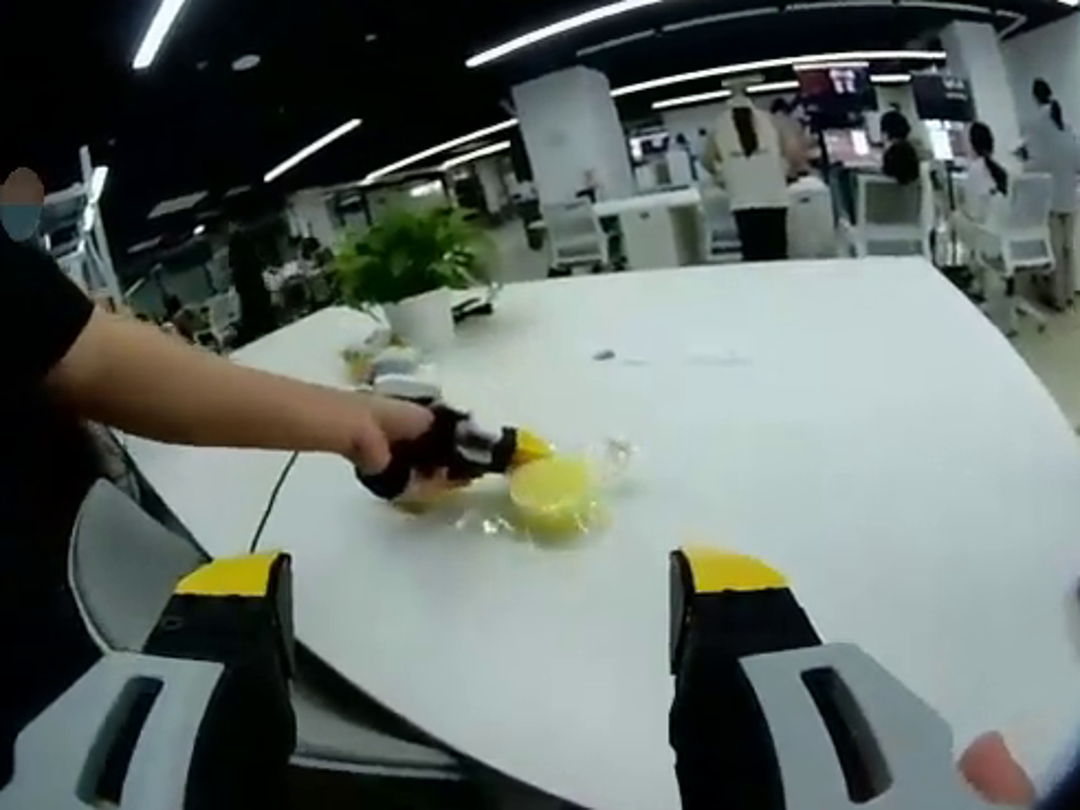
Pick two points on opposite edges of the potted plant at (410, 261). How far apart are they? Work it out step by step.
True span: about 24.9 cm
Endpoints: (383, 314), (437, 210)
Apparent span = sqrt((437 - 383)^2 + (314 - 210)^2) = 117 px
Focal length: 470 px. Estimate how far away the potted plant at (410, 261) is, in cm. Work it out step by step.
Distance = focal length * true span / apparent span = 470 * 24.9 / 117 = 100.0 cm
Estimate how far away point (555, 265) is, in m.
3.656
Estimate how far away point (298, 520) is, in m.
0.505
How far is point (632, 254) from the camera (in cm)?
313.8
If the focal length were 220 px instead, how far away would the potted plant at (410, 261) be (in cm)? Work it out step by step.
Distance = focal length * true span / apparent span = 220 * 24.9 / 117 = 46.8 cm
